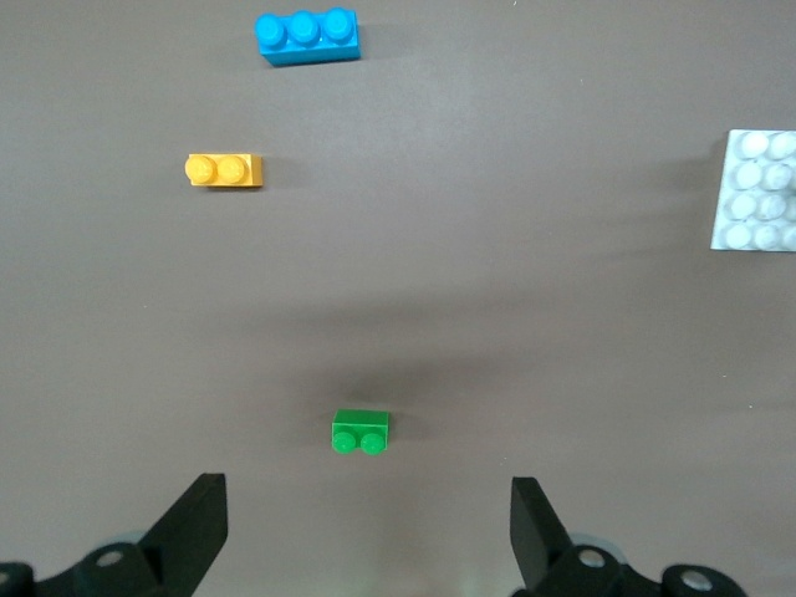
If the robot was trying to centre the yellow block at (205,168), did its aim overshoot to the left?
No
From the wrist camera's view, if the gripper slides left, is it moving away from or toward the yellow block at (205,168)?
Toward
